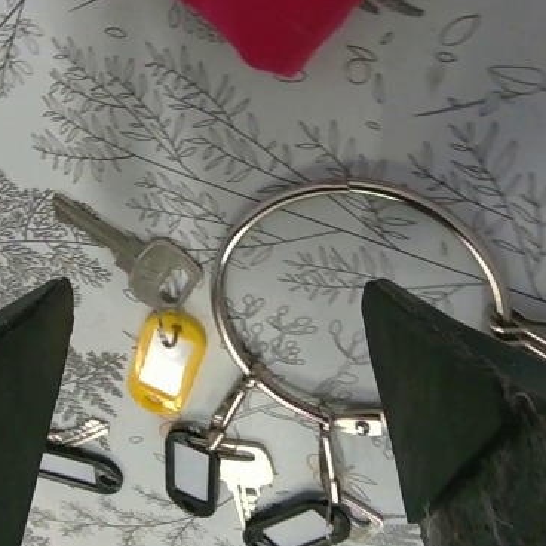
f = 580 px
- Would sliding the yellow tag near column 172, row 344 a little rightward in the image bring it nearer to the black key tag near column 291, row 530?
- Yes.
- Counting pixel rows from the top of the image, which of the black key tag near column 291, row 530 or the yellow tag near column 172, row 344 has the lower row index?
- The yellow tag.
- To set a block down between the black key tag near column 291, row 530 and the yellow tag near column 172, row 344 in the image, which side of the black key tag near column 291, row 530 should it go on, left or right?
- Left.
